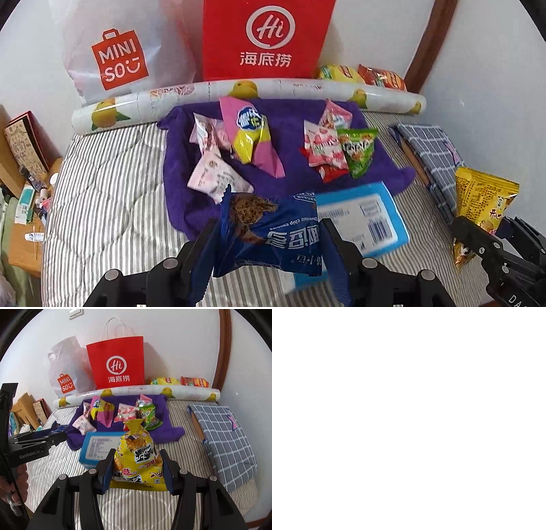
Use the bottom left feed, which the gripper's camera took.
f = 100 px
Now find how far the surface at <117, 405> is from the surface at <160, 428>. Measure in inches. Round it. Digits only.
8

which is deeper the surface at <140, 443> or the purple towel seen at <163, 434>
purple towel seen at <163, 434>

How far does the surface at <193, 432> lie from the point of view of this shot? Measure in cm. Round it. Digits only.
31

